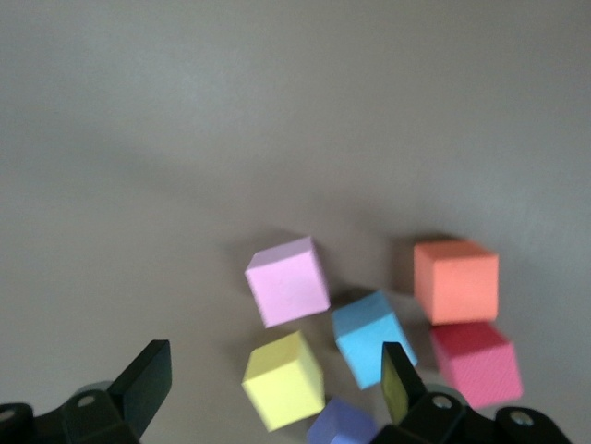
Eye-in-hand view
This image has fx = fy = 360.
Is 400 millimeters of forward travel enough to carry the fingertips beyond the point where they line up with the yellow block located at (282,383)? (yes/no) Yes.
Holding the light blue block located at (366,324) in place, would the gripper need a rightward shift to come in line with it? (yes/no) Yes.
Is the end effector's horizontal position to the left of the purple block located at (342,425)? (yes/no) Yes.
